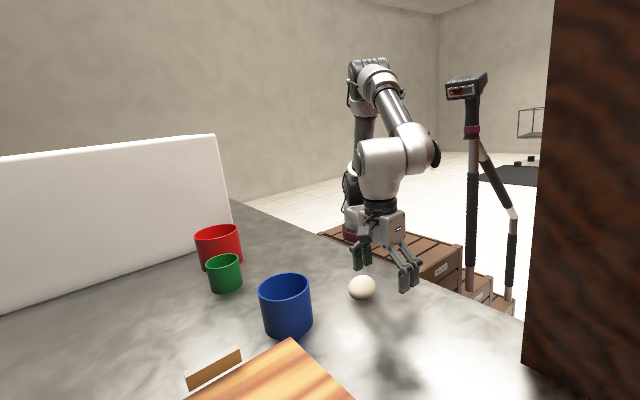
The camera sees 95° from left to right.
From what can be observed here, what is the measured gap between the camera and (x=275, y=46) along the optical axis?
5.200m

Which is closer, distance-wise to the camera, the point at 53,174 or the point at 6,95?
the point at 53,174

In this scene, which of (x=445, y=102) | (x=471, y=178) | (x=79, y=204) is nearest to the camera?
(x=79, y=204)

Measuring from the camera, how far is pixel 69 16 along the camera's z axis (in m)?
3.584

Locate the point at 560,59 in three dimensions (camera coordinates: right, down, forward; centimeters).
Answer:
(25.5, -14.9, 31.4)

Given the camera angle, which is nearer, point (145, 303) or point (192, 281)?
point (145, 303)

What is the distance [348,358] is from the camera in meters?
0.473

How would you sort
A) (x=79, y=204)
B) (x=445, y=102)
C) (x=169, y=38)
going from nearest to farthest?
(x=79, y=204) < (x=169, y=38) < (x=445, y=102)

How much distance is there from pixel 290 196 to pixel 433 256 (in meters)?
4.517

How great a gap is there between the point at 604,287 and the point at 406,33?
8.120 metres

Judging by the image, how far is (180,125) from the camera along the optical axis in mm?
4494

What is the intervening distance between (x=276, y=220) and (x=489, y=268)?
80.54 inches

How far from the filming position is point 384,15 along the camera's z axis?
6605mm

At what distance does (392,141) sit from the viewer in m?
0.526

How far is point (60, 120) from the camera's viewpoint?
144.90 inches

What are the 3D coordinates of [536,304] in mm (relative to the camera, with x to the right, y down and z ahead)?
(288, 139, 394)

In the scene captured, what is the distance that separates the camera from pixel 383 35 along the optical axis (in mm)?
6681

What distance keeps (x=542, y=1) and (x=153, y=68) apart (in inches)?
291.70

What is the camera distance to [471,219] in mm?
1050

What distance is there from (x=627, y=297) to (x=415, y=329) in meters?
0.286

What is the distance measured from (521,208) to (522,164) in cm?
286.8

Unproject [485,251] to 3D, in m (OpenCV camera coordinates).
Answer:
(1.504, 0.468, 2.687)

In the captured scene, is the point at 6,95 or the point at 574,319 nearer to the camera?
the point at 574,319
